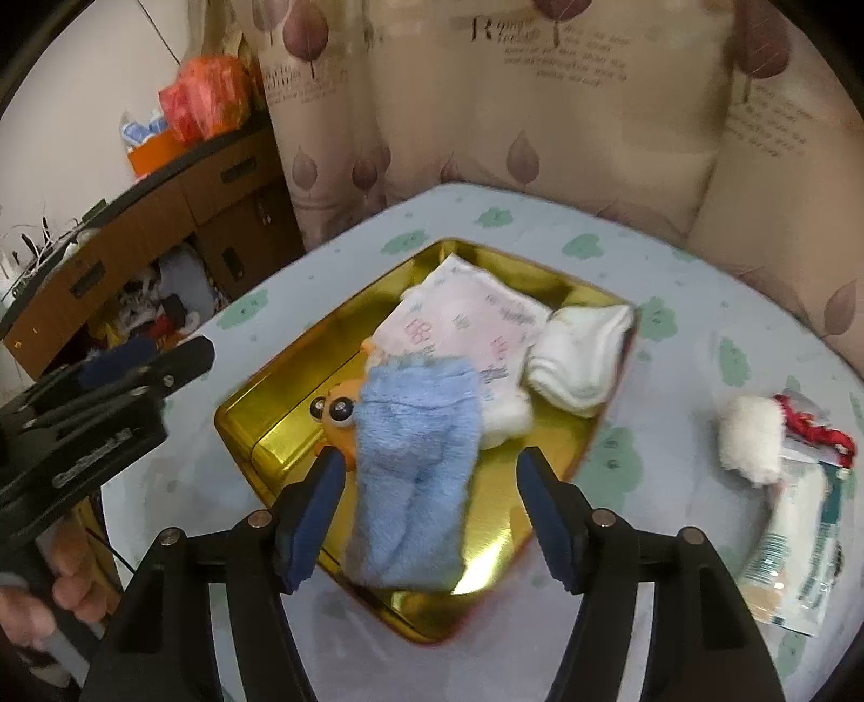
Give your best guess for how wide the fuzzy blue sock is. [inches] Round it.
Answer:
2
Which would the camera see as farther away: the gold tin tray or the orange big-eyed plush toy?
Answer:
gold tin tray
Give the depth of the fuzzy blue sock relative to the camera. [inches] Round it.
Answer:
6
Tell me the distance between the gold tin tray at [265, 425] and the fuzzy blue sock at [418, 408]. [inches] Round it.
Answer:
5
